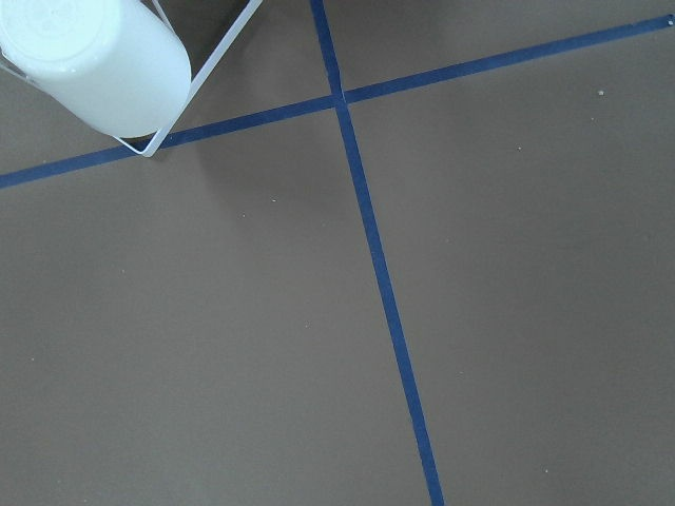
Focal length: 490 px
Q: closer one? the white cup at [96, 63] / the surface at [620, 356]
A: the white cup at [96, 63]
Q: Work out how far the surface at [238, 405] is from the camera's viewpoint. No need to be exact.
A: about 0.38 m
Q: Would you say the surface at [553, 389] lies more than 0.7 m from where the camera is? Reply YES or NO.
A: NO
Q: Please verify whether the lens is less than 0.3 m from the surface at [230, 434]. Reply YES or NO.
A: NO
